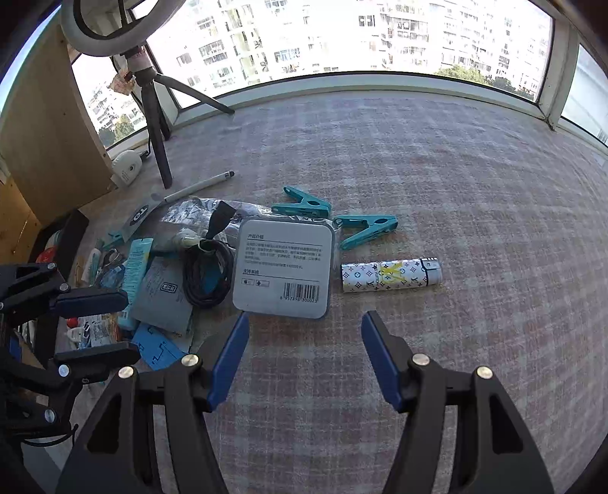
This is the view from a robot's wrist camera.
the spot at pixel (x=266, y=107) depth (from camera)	34cm
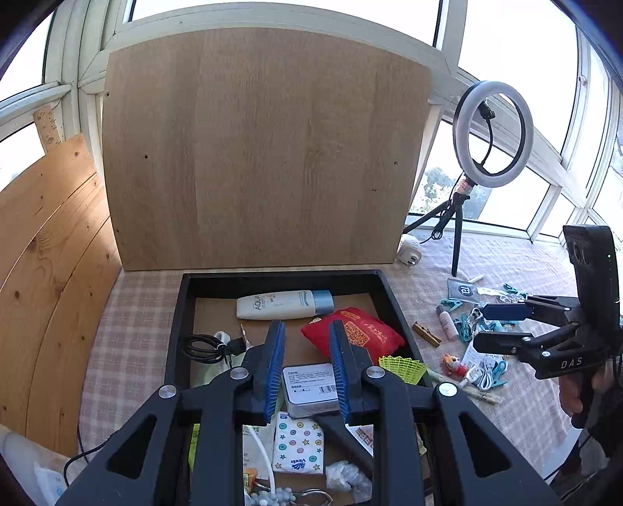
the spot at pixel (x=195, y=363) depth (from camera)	27cm
